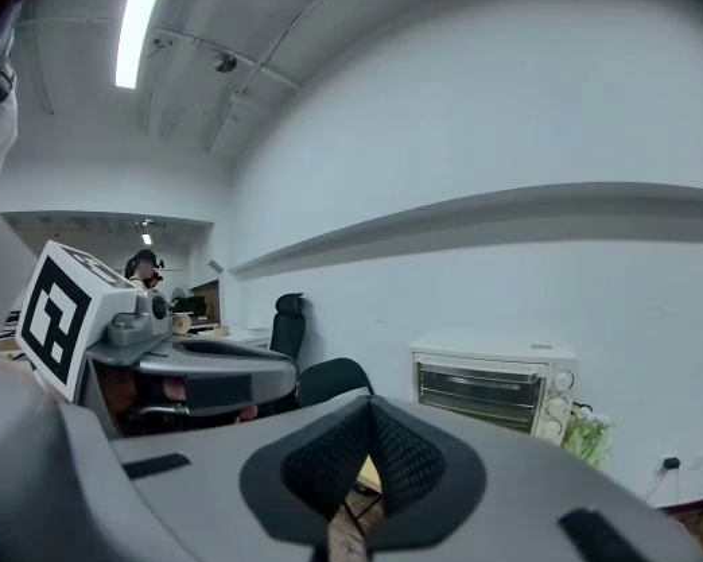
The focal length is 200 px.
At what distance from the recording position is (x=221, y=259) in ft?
8.672

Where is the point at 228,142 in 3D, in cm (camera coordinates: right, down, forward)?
(-177.8, -198.5, 243.8)

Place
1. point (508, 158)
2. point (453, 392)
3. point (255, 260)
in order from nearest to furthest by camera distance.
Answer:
point (453, 392), point (508, 158), point (255, 260)

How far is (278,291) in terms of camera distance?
1.867 m

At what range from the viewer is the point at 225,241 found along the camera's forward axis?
270.0 cm

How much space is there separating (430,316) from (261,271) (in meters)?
1.827

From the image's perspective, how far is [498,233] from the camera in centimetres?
70.5

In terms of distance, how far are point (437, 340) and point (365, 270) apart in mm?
678

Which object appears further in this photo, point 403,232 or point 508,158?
point 403,232

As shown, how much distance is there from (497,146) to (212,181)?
11.198 ft

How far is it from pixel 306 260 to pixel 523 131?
1476 millimetres

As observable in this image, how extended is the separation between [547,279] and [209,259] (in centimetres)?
346.6

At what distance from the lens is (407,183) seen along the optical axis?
83.2cm

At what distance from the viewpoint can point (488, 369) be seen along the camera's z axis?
38.4cm

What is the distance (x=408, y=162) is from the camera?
830 millimetres

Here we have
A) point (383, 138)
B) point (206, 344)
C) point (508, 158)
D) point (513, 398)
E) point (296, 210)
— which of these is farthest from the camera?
point (296, 210)

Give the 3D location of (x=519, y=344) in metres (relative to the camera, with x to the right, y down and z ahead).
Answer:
(0.424, 0.156, 0.403)

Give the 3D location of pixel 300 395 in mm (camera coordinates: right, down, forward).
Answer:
(-233, 504, 820)

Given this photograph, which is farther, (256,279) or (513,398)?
(256,279)

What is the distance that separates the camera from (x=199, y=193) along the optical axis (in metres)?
2.464

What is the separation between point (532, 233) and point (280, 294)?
1839 millimetres

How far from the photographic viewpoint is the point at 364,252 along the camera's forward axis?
3.864 ft

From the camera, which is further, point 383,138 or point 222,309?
point 222,309
